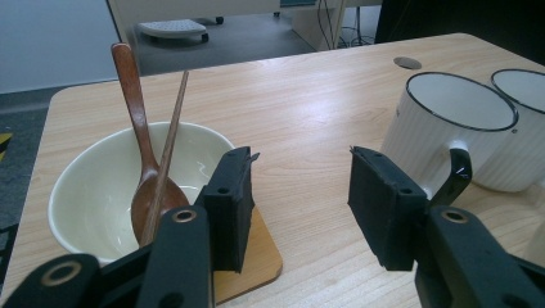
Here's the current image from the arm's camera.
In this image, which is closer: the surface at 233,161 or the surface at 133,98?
The surface at 233,161
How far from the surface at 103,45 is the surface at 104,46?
Roughly 0.7 centimeters
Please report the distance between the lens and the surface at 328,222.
Roughly 24.9 centimeters
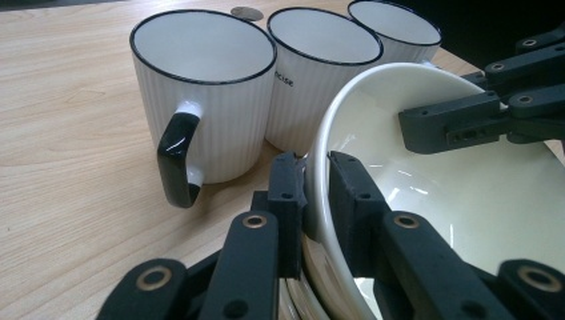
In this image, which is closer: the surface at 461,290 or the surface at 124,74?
The surface at 461,290
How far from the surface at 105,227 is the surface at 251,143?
Roughly 10.9 centimeters
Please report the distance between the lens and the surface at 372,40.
Roughly 22.3 centimeters
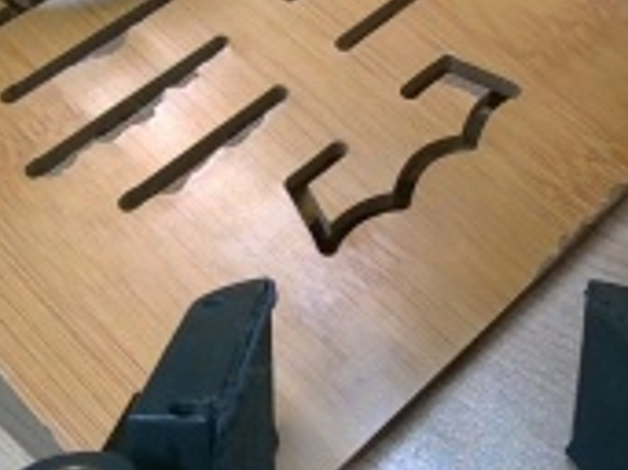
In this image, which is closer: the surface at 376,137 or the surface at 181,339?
The surface at 181,339
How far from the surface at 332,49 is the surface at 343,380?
Roughly 6.5 centimeters
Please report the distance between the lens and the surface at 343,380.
Roughly 9.6 centimeters
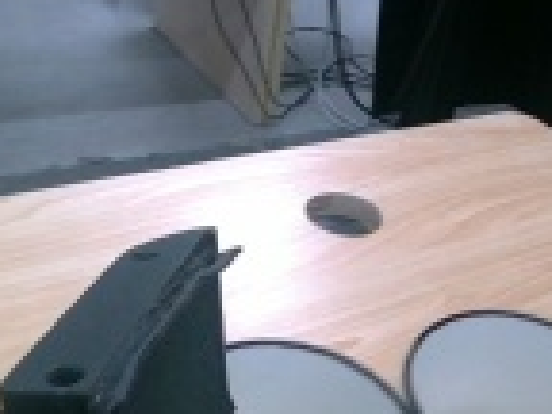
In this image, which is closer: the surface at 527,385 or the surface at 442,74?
The surface at 527,385
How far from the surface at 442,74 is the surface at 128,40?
Roughly 89.2 centimeters
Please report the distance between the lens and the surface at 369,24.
Roughly 207.0 centimeters
